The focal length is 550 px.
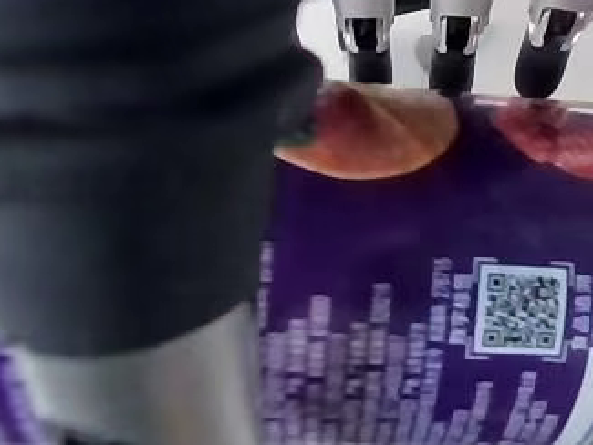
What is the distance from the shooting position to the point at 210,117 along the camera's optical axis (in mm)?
56

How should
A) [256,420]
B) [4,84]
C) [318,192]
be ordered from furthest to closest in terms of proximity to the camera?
[318,192] > [256,420] > [4,84]

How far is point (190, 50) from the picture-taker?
0.167 ft

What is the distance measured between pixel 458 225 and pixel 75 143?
0.247 feet

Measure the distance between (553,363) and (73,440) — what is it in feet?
0.276

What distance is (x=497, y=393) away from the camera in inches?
4.24

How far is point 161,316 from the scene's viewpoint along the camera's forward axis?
65mm

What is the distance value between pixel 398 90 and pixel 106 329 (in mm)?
84

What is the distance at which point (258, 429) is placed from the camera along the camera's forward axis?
0.082 meters

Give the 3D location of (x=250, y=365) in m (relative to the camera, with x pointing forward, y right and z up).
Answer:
(0.077, -0.006, -0.019)

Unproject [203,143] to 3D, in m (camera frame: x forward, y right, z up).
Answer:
(0.057, -0.009, 0.008)

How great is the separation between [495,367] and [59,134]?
0.088 metres

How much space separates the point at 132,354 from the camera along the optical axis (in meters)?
0.067

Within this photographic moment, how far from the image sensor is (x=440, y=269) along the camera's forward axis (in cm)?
10.6

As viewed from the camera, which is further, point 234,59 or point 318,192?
point 318,192

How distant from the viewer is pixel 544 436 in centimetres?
11.4

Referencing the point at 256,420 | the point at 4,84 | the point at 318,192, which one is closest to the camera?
the point at 4,84

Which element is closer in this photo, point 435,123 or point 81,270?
point 81,270

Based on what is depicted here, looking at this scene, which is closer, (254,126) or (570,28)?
(254,126)

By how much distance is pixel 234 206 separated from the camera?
0.063m

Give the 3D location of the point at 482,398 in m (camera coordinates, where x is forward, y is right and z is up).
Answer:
(0.108, 0.037, -0.036)

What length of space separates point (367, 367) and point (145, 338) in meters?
0.055
